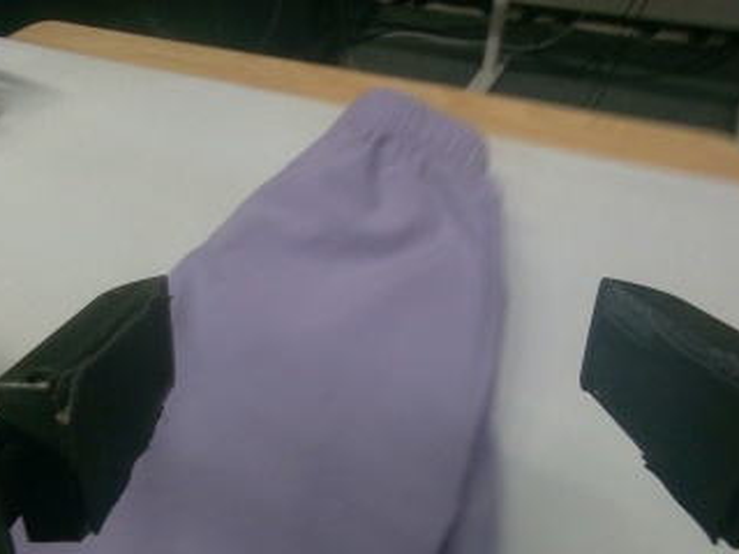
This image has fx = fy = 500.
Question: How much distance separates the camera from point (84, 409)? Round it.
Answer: Approximately 6 centimeters

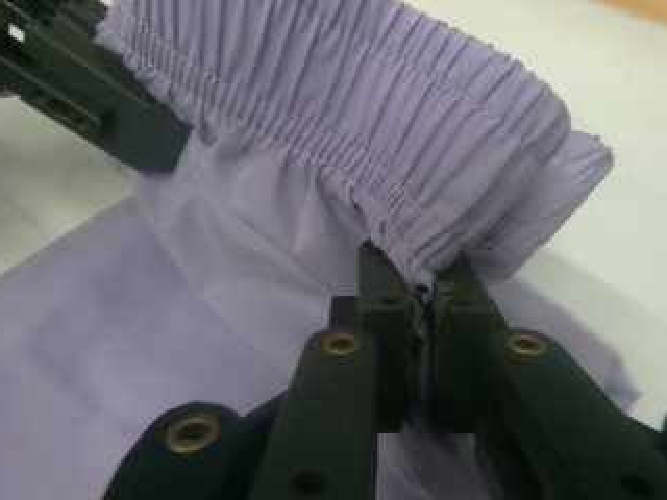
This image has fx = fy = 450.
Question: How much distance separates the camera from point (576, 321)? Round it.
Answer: Approximately 18 centimeters

